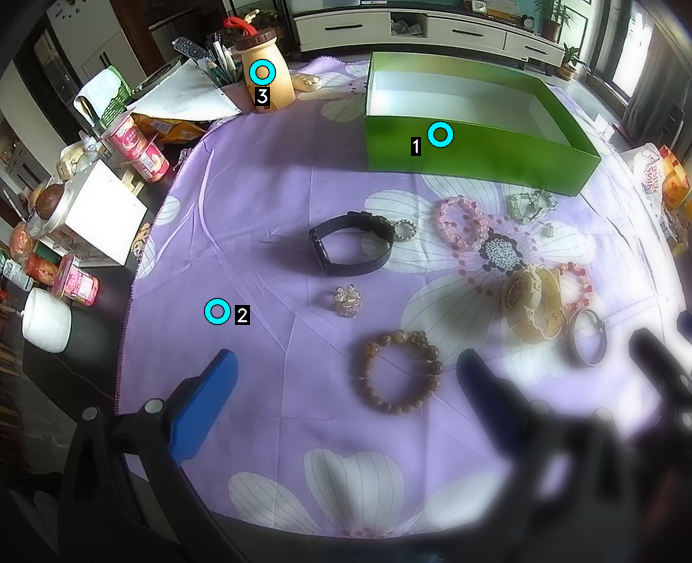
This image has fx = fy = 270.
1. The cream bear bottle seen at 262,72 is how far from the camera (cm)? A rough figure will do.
I'd estimate 30 cm.
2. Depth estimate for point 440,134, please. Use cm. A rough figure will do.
It's 21 cm away.
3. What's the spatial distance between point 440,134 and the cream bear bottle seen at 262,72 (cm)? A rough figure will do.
I get 29 cm.
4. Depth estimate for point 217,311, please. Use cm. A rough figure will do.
Close to 23 cm.
